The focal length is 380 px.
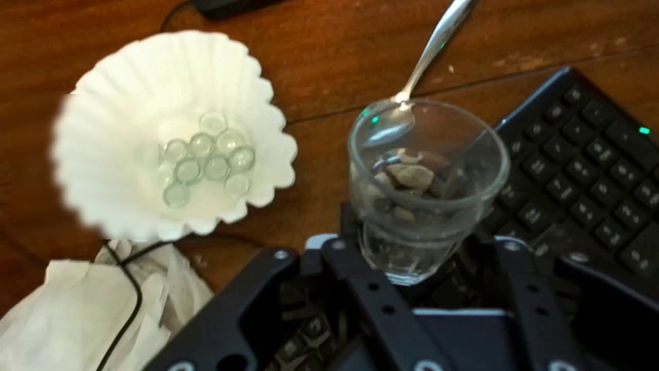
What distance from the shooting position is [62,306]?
0.733ft

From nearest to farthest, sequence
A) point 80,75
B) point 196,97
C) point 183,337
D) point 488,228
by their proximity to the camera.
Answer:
point 183,337
point 488,228
point 196,97
point 80,75

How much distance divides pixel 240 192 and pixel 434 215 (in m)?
0.164

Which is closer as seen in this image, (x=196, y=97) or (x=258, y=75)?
(x=258, y=75)

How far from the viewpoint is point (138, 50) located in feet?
0.850

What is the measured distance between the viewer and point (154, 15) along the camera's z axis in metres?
0.330

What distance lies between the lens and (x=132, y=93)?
10.45 inches

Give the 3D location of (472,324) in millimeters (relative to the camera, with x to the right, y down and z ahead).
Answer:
(35, 34, 92)

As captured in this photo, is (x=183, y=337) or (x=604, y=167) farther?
(x=604, y=167)

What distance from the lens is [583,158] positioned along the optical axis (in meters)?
0.236

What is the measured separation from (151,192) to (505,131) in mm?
242

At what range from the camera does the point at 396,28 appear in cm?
30.4

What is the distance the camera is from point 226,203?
26.0 centimetres

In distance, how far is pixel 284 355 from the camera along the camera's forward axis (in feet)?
0.694

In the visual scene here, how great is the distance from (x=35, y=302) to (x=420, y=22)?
0.330 metres

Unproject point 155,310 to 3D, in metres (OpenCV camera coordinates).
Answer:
(-0.104, 0.075, 0.227)

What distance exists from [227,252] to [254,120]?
92mm

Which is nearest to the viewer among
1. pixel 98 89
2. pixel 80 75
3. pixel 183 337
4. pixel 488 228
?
pixel 183 337

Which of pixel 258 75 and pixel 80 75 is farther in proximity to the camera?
pixel 80 75

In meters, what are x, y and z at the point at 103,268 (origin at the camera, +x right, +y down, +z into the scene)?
(-0.143, 0.052, 0.241)

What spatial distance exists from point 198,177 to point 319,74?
12.0 centimetres

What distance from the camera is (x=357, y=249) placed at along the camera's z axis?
125mm

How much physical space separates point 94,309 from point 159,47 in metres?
0.174
